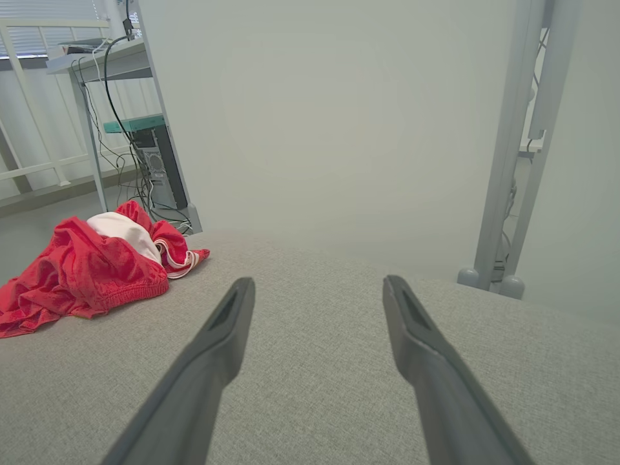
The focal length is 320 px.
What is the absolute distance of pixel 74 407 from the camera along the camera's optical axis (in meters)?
0.249

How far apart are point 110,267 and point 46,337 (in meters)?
0.101

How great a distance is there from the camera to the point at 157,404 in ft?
0.194

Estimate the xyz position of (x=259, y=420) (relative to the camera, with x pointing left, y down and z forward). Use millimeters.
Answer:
(37, 135, 217)

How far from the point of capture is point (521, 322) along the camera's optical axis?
300mm

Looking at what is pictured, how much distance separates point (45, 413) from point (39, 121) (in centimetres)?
235.3

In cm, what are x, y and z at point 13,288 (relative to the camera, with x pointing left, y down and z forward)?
(36.4, 6.8, 37.9)

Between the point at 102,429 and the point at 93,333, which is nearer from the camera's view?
the point at 102,429

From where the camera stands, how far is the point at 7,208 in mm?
1900

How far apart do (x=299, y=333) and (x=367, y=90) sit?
50.6 cm

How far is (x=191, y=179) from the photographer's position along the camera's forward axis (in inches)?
43.79

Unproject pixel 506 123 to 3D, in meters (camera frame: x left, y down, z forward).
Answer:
(-0.310, -0.173, 0.509)

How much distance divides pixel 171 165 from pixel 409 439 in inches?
68.52

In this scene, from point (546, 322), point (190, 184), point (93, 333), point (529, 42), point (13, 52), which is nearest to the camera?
point (546, 322)

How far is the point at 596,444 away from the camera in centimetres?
17.9

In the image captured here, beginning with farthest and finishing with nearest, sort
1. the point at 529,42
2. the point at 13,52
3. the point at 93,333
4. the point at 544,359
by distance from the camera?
the point at 13,52 > the point at 529,42 > the point at 93,333 > the point at 544,359

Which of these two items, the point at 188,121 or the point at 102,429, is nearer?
the point at 102,429

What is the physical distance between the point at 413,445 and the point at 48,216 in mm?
2558

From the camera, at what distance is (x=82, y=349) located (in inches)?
12.26

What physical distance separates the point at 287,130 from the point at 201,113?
32.3 centimetres

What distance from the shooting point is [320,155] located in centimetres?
74.9

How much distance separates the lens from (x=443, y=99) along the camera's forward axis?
0.551m

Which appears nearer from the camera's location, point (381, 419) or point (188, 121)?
point (381, 419)
